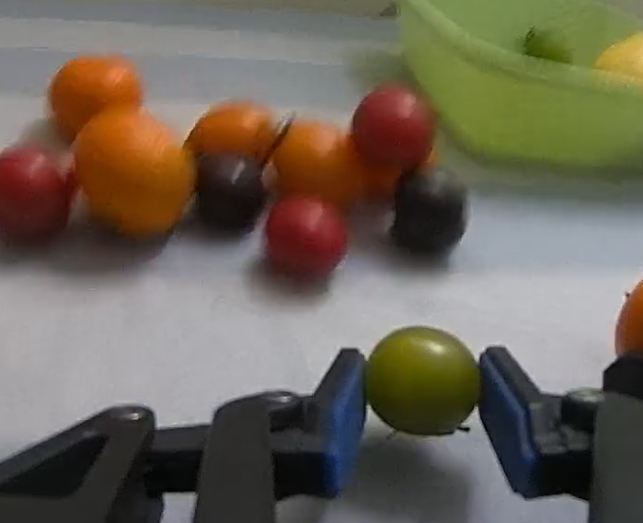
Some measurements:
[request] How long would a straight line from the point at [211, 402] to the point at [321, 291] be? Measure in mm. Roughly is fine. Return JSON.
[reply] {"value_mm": 59}
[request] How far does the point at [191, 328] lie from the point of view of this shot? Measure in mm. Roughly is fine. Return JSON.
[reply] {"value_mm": 199}
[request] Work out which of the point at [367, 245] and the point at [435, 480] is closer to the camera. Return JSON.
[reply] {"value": "point at [435, 480]"}
